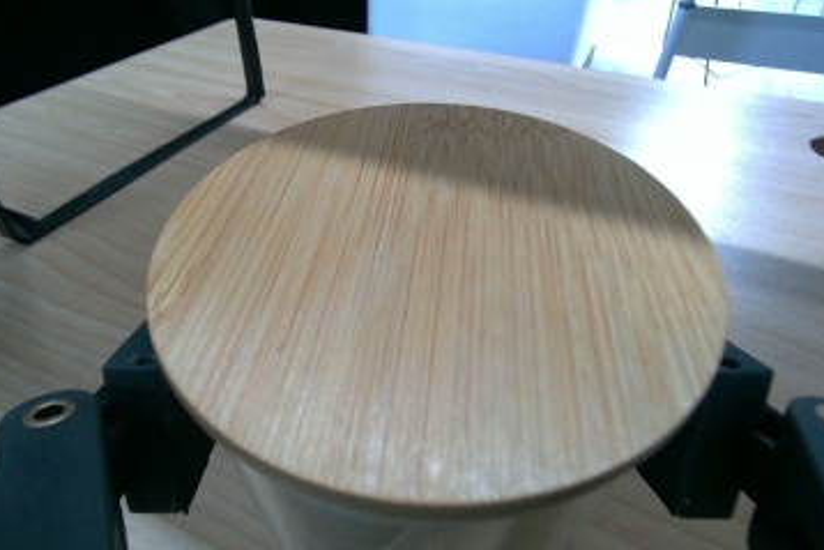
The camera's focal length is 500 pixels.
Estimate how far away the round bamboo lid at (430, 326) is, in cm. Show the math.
True size ≈ 7.7 cm
Opposite edges: (148, 326), (726, 326)
Apparent size = 726 − 148 = 578 px
Depth = focal length × true size / apparent size = 500 × 7.7 / 578 = 6.7 cm
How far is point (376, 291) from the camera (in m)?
0.071
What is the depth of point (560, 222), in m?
0.083
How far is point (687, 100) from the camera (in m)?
0.373
